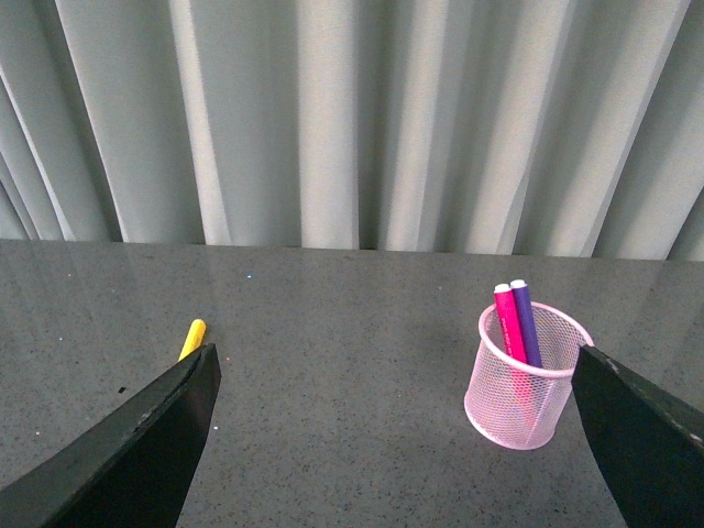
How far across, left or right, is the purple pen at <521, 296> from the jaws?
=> Estimate: 12.3 centimetres to the right.
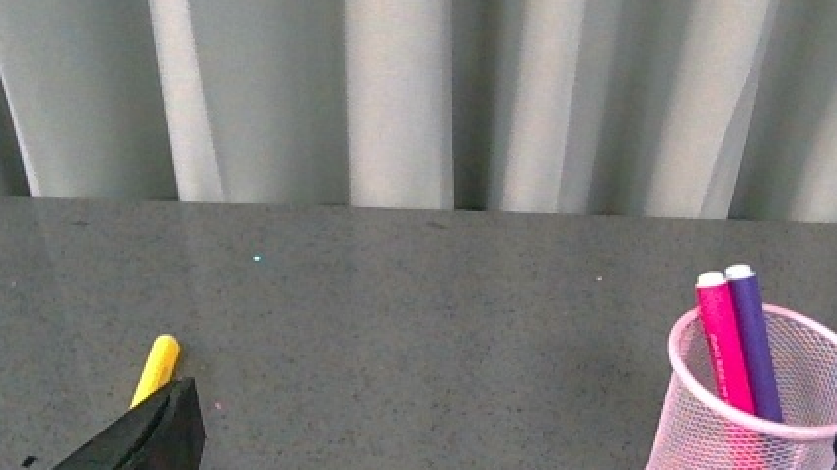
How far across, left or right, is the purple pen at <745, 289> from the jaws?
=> Estimate: 12.2 centimetres to the right.
